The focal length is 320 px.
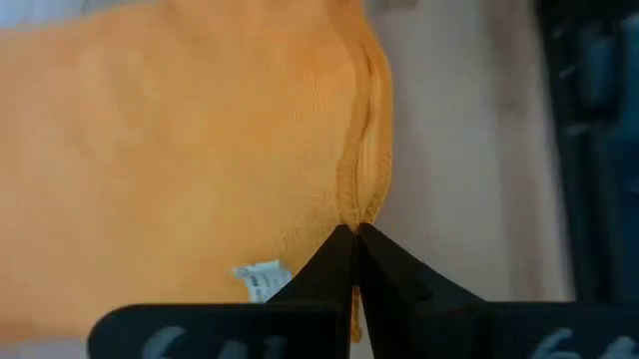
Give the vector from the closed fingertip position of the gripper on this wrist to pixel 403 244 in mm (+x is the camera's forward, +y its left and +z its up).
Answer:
(48, -30, -11)

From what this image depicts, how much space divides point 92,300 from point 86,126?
0.10 m

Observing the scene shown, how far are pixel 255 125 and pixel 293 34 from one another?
0.183ft

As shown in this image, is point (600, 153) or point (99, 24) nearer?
point (600, 153)

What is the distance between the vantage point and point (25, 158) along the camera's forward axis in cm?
20.0

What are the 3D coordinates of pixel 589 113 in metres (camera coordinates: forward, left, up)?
(0.150, -0.125, 0.033)

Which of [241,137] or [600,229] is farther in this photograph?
[241,137]

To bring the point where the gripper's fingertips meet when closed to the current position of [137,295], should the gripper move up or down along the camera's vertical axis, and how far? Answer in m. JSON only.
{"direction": "down", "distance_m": 0.043}

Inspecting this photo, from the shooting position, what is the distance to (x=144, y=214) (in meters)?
0.18

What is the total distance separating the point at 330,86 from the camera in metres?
0.17

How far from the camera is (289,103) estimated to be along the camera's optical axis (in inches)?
6.93

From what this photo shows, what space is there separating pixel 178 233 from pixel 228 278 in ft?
0.13

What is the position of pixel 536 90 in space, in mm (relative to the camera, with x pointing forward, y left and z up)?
(159, -107, 46)

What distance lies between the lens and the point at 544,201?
149 mm

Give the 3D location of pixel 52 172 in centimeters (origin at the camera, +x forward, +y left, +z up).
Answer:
(19.7, 16.7, 0.7)

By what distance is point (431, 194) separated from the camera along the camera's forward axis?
0.16 meters

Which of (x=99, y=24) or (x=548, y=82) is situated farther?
(x=99, y=24)

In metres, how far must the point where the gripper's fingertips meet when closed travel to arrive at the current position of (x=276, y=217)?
0.07

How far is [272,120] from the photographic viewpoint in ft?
0.58

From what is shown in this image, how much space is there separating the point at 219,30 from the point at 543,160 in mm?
190

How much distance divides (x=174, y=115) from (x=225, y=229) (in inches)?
3.03

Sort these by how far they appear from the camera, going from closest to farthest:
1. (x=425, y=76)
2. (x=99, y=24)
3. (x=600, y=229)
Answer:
(x=600, y=229)
(x=425, y=76)
(x=99, y=24)

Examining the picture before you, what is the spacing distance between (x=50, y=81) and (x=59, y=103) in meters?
0.02

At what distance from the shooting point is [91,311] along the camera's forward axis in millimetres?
179

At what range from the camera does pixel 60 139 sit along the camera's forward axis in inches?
7.88

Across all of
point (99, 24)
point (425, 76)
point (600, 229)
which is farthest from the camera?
point (99, 24)

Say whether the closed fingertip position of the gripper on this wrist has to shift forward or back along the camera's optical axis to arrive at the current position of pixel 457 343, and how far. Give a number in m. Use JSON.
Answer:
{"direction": "back", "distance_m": 0.069}
